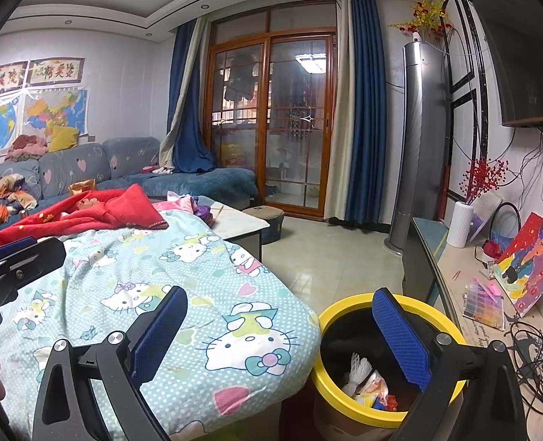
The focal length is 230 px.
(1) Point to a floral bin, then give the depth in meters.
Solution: Can't see any floral bin
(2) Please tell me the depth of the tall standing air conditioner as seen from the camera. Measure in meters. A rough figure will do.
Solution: 1.4 m
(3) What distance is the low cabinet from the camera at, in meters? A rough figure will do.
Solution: 0.5 m
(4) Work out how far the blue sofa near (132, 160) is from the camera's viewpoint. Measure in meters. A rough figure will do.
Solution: 2.5 m
